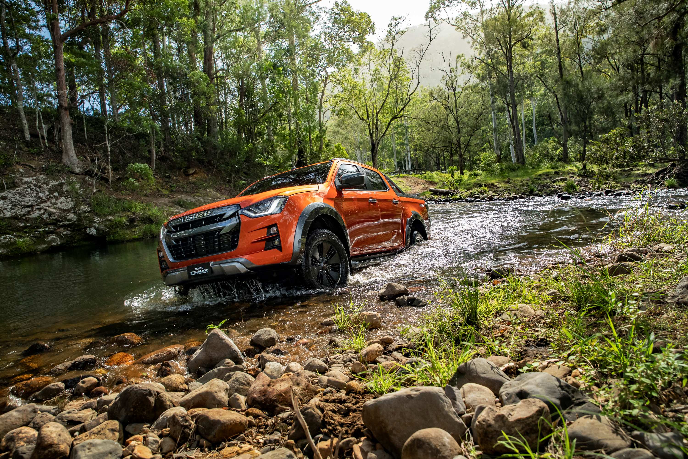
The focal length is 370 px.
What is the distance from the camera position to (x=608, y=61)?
2986 cm

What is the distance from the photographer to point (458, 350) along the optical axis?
2227 millimetres

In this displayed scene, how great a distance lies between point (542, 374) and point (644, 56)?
31.6 meters

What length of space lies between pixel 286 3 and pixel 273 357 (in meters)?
33.4

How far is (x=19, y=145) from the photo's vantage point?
1884 centimetres

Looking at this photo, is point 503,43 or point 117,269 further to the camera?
point 503,43

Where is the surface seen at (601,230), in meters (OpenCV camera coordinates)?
(4.77, 0.02, 6.82)

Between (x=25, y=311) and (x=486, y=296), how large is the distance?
5718mm

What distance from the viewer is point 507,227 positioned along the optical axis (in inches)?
356

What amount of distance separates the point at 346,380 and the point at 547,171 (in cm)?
2778

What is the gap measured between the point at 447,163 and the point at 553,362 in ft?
220

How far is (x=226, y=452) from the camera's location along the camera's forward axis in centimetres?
155

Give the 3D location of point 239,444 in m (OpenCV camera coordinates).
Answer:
(-0.46, 0.94, 1.61)

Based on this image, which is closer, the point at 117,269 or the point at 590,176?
the point at 117,269

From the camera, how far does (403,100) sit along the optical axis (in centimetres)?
2834

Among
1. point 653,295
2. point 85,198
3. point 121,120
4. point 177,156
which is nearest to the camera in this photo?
point 653,295

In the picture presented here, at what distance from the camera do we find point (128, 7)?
19.2 meters

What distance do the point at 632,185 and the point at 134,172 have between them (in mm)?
24696

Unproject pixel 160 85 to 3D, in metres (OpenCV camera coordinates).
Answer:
(-11.42, -8.96, 22.91)

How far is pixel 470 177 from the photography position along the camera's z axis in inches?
1136

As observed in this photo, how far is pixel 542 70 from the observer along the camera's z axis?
3731cm

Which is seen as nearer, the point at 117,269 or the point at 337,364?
the point at 337,364

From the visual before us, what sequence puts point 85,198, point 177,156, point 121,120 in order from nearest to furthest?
point 85,198
point 121,120
point 177,156
